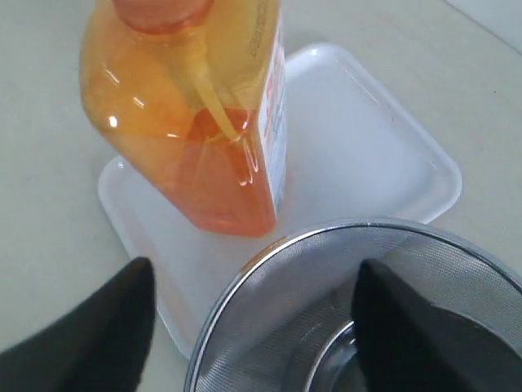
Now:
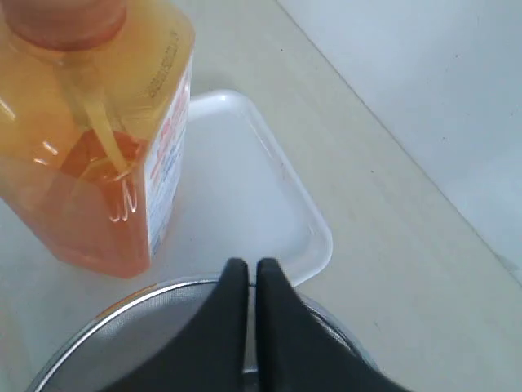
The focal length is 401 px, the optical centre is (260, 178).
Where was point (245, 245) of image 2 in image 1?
[363, 192]
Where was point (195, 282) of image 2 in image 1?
[323, 230]
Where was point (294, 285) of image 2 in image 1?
[426, 222]
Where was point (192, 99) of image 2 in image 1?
[285, 58]
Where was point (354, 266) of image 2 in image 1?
[489, 196]
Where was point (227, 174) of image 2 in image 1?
[332, 126]
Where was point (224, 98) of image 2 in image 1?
[315, 52]
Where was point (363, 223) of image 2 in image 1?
[493, 149]
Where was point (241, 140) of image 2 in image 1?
[341, 89]
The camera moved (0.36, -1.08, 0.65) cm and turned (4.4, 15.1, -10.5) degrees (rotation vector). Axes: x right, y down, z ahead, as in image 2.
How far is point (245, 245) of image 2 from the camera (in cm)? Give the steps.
Same point in image 1: (363, 192)
Lens distortion: small
Without the rotation = (363, 192) rotated by (-4.4, -15.1, 10.5) degrees = (249, 231)
Disparity in y = 231 - 245 = -14 px
Pixels from centre = 231 - 178 = 53 px
Depth = (focal length * move down - pixels from centre * move ahead) / disparity = (401 * (-1.08) - 53 * 0.65) / (-14) = (-433.08 - 34.45) / (-14) = -467.53 / (-14) = 33.4 cm
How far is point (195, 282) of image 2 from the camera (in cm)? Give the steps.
Same point in image 1: (323, 230)
Lens distortion: small
Without the rotation = (323, 230) rotated by (-4.4, -15.1, 10.5) degrees = (204, 262)
Disparity in y = 262 - 282 = -20 px
Pixels from centre = 262 - 178 = 84 px
Depth = (focal length * move down - pixels from centre * move ahead) / disparity = (401 * (-1.08) - 84 * 0.65) / (-20) = (-433.08 - 54.6) / (-20) = -487.68 / (-20) = 24.4 cm
